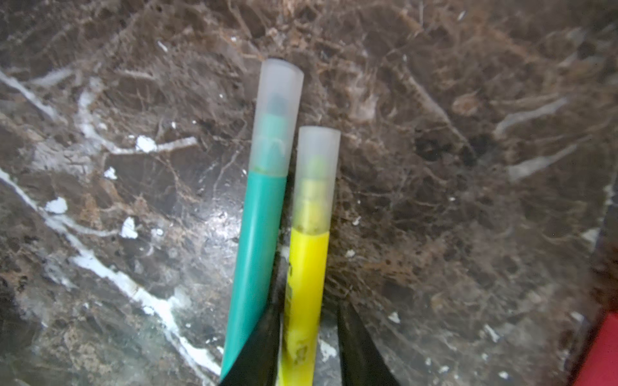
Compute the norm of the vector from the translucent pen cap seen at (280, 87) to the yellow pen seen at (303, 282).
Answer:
approx. 7 centimeters
